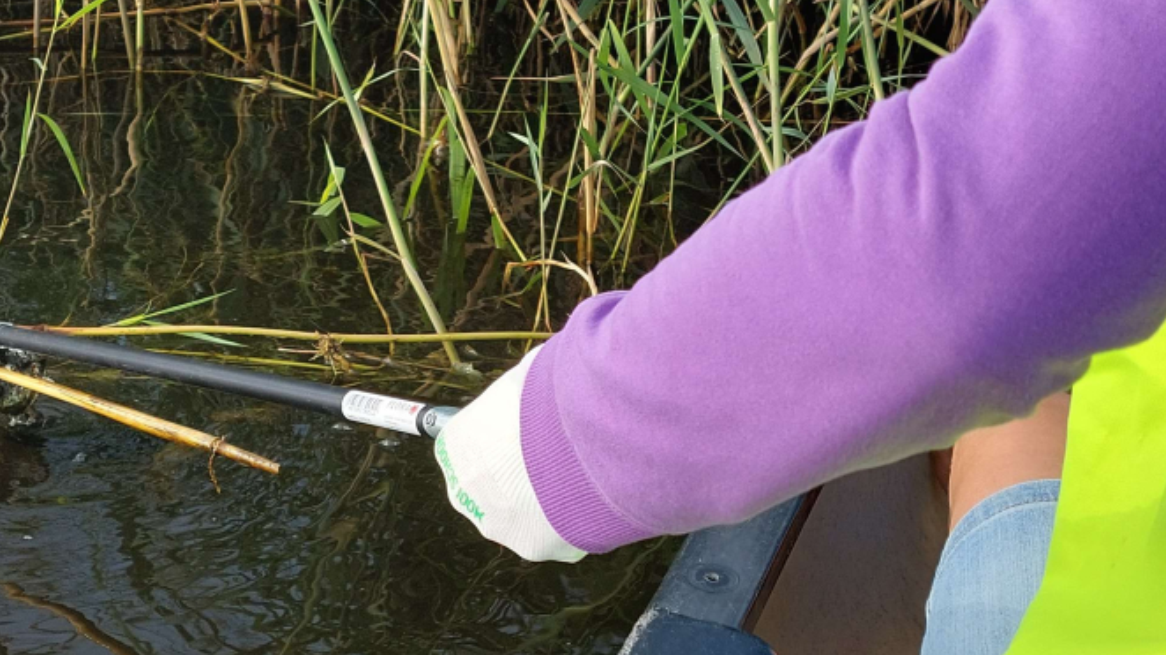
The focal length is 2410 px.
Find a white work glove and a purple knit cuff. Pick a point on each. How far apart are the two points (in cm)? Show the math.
White work glove: pixel (499, 471), depth ≈ 140.8 cm
Purple knit cuff: pixel (566, 471), depth ≈ 135.0 cm
Offset in the image plane ≈ 3.4 cm
Depth offset = 140.8 − 135.0 = 5.8 cm
Total distance = √(offset in the image plane² + depth offset²) = √(3.4² + 5.8²) = 6.7 cm
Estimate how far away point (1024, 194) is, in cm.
113.2
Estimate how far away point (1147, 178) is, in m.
1.123
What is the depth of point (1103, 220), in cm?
113.4
